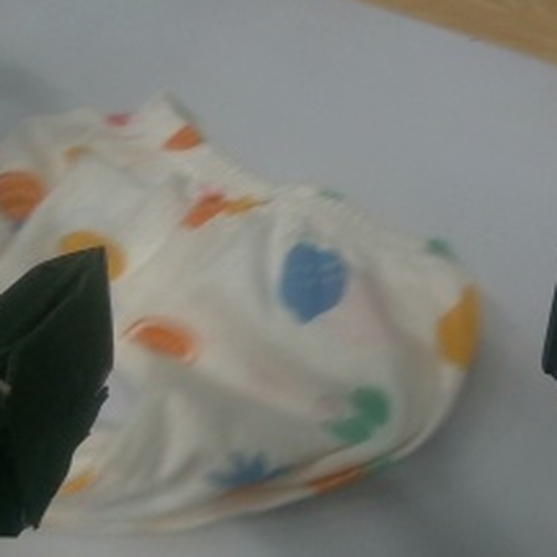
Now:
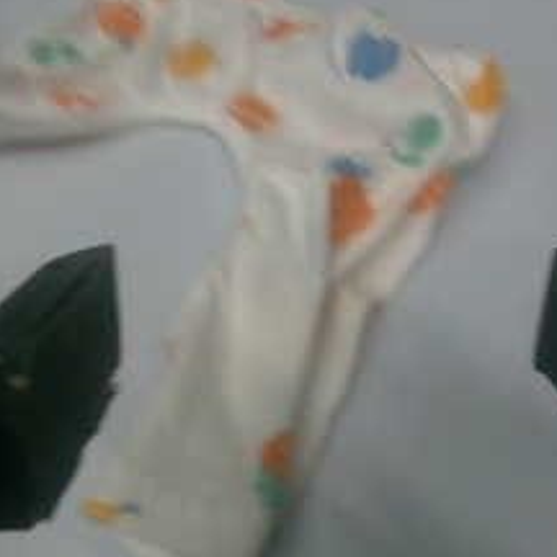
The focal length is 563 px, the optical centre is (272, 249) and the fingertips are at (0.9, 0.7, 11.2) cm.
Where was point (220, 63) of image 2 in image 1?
[124, 265]
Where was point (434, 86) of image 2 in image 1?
[385, 340]
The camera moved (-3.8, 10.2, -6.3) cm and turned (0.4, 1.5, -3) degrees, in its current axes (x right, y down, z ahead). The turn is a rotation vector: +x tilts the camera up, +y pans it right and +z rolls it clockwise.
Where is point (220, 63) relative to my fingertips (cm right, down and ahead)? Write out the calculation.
In image 1: (124, 265)
Lens distortion: small
Without the rotation = (124, 265) rotated by (-0.4, -1.5, 3) degrees = (107, 261)
Disparity in y = 261 - 63 = 198 px
Pixels from centre = 261 - 249 = 12 px
Depth = (focal length · move down - pixels from centre · move ahead) / disparity = (563 · 10.2 - 12 · (-6.3)) / 198 = (5742.6 - (-75.6)) / 198 = 5818.2 / 198 = 29.4 cm
Right of the camera = (x - centre x) · depth / focal length = (220 - 272) · 29.4 / 563 = -2.7 cm
Down from the camera = (y - centre y) · depth / focal length = (63 - 249) · 29.4 / 563 = -9.7 cm
From the fingertips = (right, down, depth) - fingertips = (-2.7, -9.7, 29.4) - (0.9, 0.7, 11.2) = (-3.6, -10.4, 18.2) cm
Between the fingers? no
